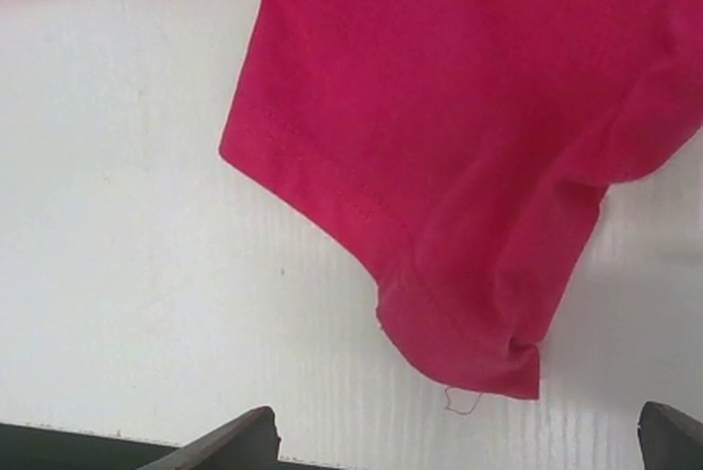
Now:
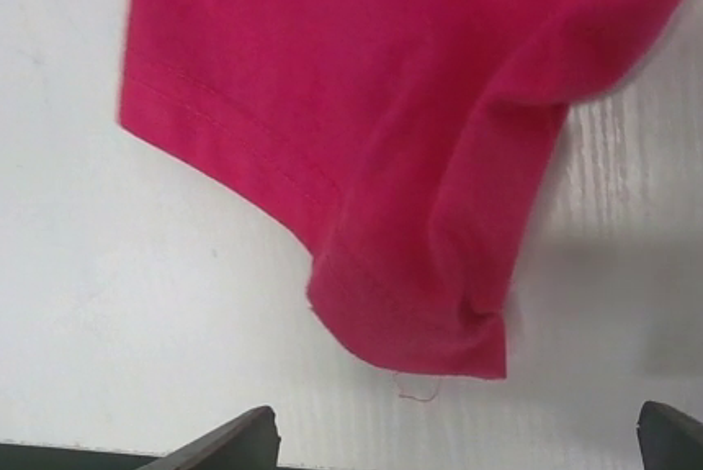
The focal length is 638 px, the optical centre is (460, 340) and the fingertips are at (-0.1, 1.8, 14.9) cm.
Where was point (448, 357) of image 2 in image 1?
[492, 378]
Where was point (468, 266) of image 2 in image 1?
[520, 306]
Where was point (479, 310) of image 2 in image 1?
[521, 341]
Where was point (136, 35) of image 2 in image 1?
[247, 85]
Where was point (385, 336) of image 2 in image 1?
[445, 356]
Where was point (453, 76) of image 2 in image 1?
[522, 152]
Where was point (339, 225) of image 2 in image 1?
[415, 262]
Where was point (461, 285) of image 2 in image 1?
[514, 321]
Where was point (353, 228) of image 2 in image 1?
[429, 266]
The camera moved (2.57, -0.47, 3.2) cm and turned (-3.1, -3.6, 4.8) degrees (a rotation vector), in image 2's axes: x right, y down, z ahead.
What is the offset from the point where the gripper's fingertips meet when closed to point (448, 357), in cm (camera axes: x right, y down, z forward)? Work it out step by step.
Match in image 1: (492, 378)
Lens distortion: small
Corrected for the turn = (492, 378) rotated by (3.1, 3.6, -4.8) degrees = (534, 339)
Disparity in x = 534 - 448 = 86 px
Pixels from centre = 534 - 460 = 74 px
Depth = (focal length · move right - pixels from centre · move ahead) / disparity = (638 · 2.57 - 74 · 3.2) / 86 = (1639.66 - 236.8) / 86 = 1402.86 / 86 = 16.3 cm
Right of the camera = (x - centre x) · depth / focal length = (448 - 460) · 16.3 / 638 = -0.3 cm
Down from the camera = (y - centre y) · depth / focal length = (357 - 340) · 16.3 / 638 = 0.4 cm
From the fingertips = (right, down, depth) - fingertips = (-0.3, 0.4, 16.3) - (-0.1, 1.8, 14.9) = (-0.2, -1.4, 1.4) cm
Would closing now pinch that exact spot? no
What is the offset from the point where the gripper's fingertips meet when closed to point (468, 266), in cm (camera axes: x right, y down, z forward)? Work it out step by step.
Match in image 1: (520, 306)
Lens distortion: small
Corrected for the turn = (520, 306) rotated by (3.1, 3.6, -4.8) degrees = (557, 264)
Disparity in x = 557 - 468 = 89 px
Pixels from centre = 557 - 460 = 97 px
Depth = (focal length · move right - pixels from centre · move ahead) / disparity = (638 · 2.57 - 97 · 3.2) / 89 = (1639.66 - 310.4) / 89 = 1329.26 / 89 = 14.9 cm
Right of the camera = (x - centre x) · depth / focal length = (468 - 460) · 14.9 / 638 = 0.2 cm
Down from the camera = (y - centre y) · depth / focal length = (266 - 340) · 14.9 / 638 = -1.7 cm
From the fingertips = (right, down, depth) - fingertips = (0.2, -1.7, 14.9) - (-0.1, 1.8, 14.9) = (0.3, -3.5, 0.0) cm
Would closing now pinch that exact spot? no
